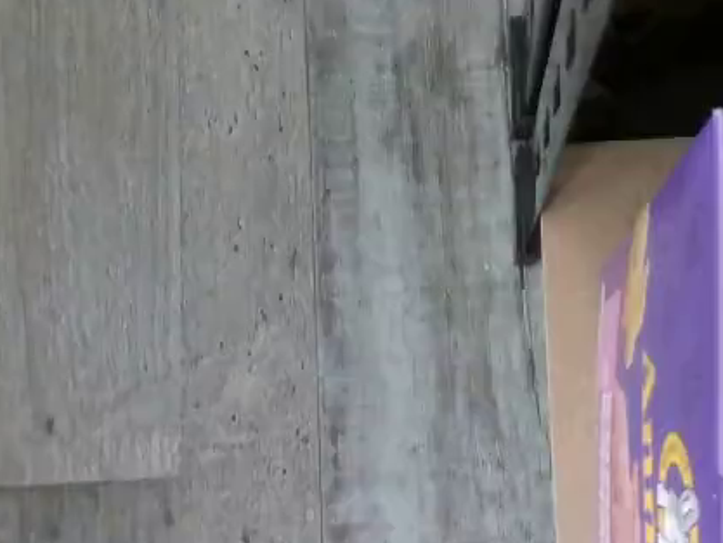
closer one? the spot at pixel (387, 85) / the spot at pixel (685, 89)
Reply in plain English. I'd say the spot at pixel (685, 89).
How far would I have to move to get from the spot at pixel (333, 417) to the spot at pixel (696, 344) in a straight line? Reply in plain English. It comes to 0.273 meters.
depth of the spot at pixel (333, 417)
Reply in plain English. About 0.431 meters.
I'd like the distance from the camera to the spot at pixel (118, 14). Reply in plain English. It's roughly 0.466 meters from the lens.
